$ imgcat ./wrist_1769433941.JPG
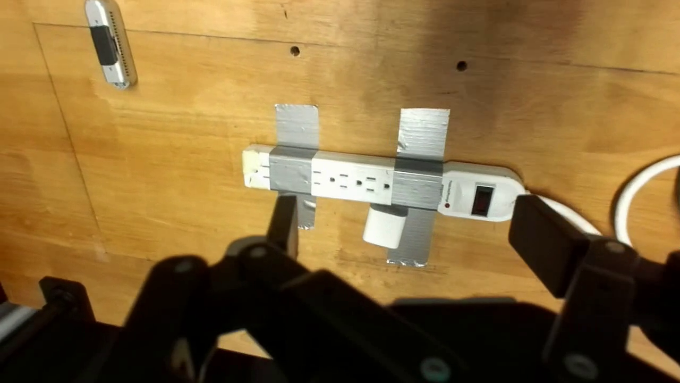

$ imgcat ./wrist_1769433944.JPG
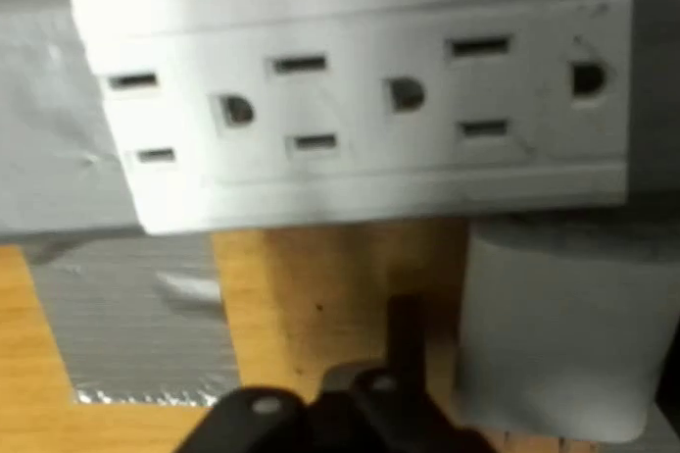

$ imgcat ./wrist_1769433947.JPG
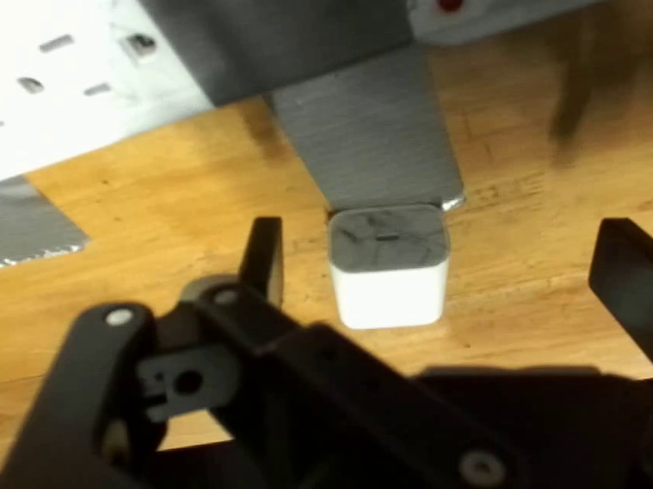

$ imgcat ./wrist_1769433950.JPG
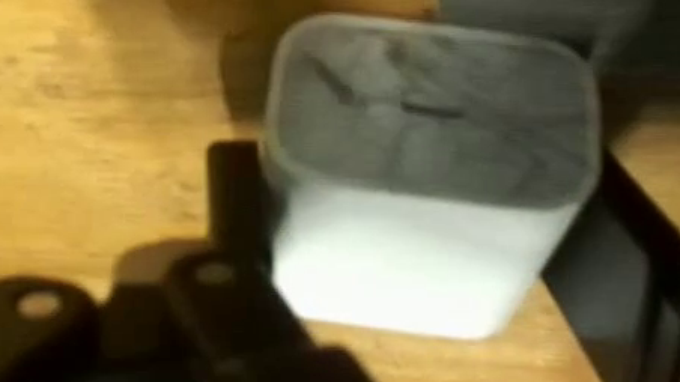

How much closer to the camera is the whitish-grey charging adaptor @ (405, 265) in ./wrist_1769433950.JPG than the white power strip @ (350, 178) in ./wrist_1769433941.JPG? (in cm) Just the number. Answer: 25.0
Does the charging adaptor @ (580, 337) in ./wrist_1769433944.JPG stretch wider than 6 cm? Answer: No.
